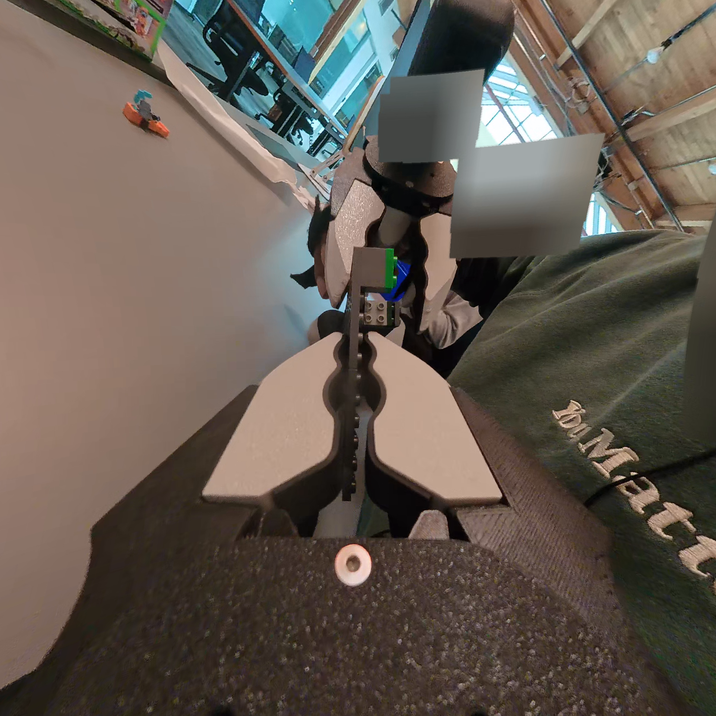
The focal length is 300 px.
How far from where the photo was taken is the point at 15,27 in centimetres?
27.5

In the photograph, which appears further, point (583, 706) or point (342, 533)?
point (342, 533)

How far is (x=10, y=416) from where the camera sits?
0.12 metres

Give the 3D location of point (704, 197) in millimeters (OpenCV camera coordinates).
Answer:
(4140, -1913, 3588)

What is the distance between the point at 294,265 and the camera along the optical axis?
428 mm

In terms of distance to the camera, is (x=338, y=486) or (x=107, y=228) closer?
(x=338, y=486)

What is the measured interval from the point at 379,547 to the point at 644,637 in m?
0.12

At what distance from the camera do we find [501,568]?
0.05 m

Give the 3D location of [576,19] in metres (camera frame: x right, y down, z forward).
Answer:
(2.532, -3.917, 3.477)

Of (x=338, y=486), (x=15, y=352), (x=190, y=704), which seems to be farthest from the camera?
(x=15, y=352)

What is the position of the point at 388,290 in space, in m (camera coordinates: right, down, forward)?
(0.012, -0.027, 0.120)

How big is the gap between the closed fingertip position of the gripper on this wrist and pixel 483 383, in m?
0.14

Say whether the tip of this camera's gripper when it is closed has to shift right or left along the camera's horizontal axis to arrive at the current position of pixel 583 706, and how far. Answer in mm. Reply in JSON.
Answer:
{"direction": "right", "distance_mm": 29}

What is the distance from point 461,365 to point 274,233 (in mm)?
332

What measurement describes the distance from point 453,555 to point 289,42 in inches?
264.46

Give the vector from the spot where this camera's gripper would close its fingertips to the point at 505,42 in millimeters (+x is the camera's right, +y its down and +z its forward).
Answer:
(77, -152, 10)

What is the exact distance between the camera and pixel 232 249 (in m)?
0.33

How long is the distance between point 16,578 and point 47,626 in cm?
1.9

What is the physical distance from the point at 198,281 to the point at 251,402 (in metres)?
0.21

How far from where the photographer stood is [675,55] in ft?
9.36

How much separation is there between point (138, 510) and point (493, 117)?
21.953 ft

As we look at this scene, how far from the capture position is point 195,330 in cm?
22.3

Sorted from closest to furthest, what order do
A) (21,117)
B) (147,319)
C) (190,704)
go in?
(190,704)
(147,319)
(21,117)

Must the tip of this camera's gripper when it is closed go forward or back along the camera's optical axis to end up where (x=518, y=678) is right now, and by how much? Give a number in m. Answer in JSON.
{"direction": "back", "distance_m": 0.105}

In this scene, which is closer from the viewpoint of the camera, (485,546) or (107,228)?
(485,546)

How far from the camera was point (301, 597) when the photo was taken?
45 millimetres

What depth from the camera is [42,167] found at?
0.21 m
